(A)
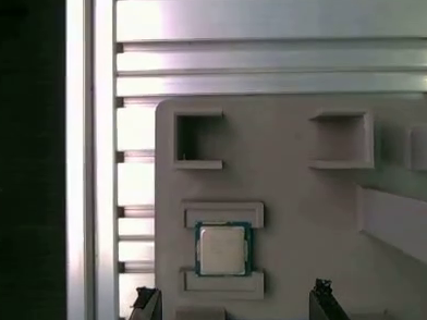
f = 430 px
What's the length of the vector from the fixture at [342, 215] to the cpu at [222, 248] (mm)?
around 87 millimetres
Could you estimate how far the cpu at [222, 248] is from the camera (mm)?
around 293 millimetres
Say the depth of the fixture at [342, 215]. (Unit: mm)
around 305 millimetres
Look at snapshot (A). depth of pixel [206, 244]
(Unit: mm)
around 293 millimetres
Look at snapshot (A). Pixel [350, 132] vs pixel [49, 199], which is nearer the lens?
pixel [350, 132]
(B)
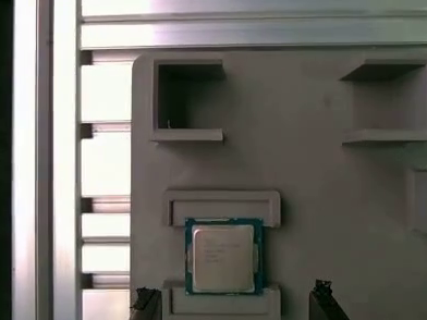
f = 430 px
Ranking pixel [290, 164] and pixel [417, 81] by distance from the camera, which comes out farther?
pixel [290, 164]
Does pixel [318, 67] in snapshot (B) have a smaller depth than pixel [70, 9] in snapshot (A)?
yes
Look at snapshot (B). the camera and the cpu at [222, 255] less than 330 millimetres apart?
yes
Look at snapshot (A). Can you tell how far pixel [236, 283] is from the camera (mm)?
around 297 millimetres
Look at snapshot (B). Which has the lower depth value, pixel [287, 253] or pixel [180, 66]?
pixel [180, 66]
